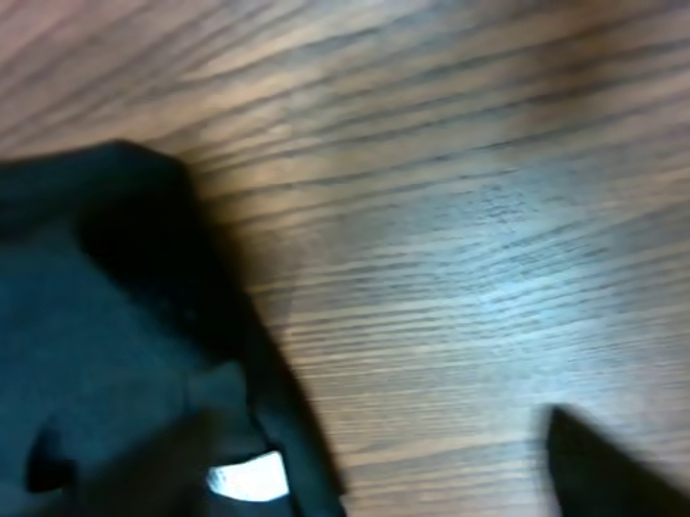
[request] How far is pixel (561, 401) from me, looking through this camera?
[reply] 16.6 cm.
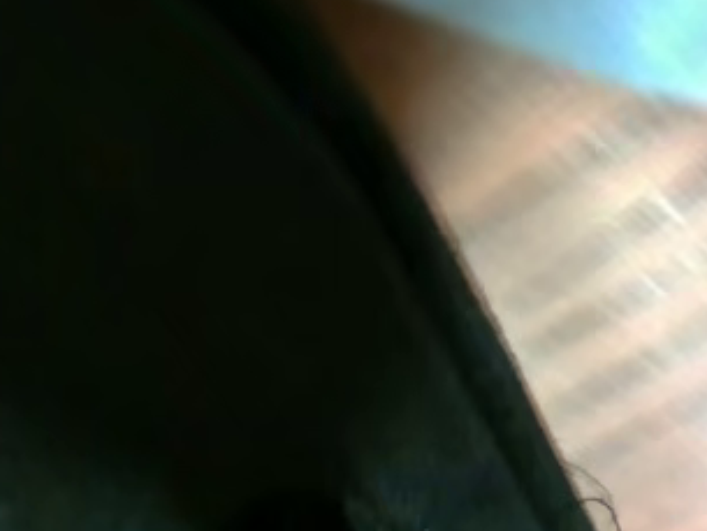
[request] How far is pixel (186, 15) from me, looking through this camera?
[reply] 6.1 cm.
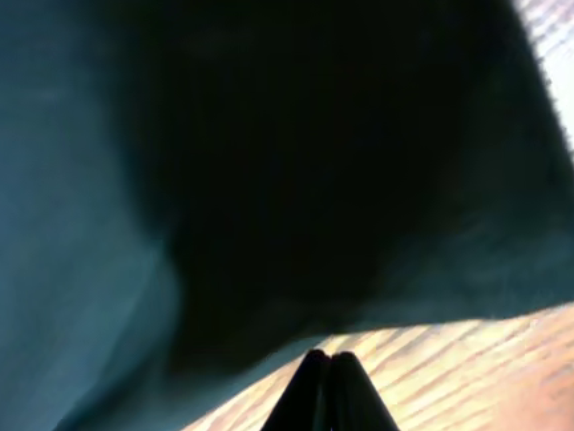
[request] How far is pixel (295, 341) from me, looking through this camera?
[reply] 12.7 cm.
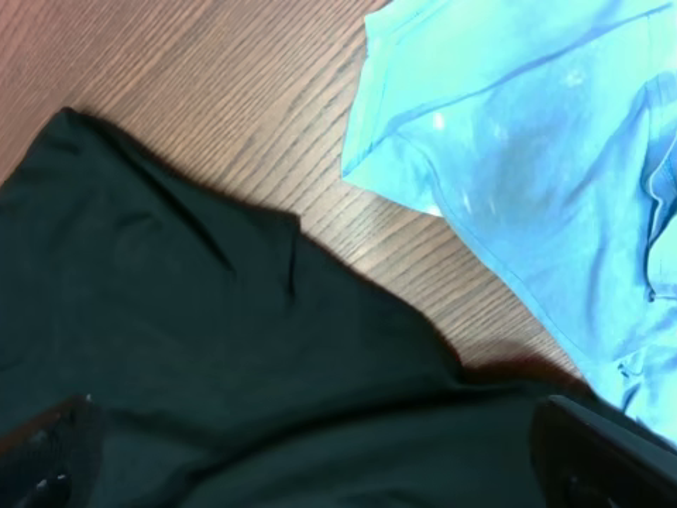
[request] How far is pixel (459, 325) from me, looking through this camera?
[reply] 34.4 cm.
